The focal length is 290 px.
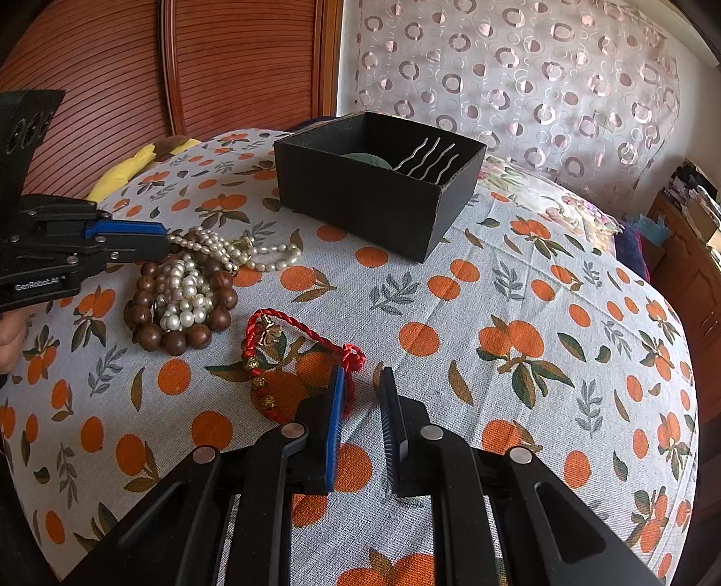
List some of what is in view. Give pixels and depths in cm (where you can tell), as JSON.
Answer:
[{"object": "patterned curtain", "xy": [504, 69]}, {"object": "red cord bracelet", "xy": [289, 346]}, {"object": "wooden panel", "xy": [223, 59]}, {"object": "pearls", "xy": [185, 289], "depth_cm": 13.2}]

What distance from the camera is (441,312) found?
160 millimetres

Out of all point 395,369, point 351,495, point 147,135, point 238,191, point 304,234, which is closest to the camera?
point 351,495

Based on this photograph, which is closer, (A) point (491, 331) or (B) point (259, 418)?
(B) point (259, 418)

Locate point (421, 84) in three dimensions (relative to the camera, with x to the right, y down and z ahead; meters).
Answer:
(0.422, -1.468, 1.611)

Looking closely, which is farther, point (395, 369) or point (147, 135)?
point (147, 135)

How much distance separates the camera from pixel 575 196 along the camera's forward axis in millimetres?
943

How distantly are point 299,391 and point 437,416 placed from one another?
0.209 ft

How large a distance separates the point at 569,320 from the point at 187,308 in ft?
0.776

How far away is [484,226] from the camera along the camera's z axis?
224 millimetres

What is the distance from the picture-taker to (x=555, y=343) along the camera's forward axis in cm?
14.9

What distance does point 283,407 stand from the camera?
0.386 ft

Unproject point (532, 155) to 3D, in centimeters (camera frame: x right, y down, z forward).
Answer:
(115.8, -94.5, 154.3)

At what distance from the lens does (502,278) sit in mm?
183

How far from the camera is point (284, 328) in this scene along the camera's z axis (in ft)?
0.479

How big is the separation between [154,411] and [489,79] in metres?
2.126

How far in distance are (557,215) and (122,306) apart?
3.700ft

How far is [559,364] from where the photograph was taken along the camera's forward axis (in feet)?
0.454
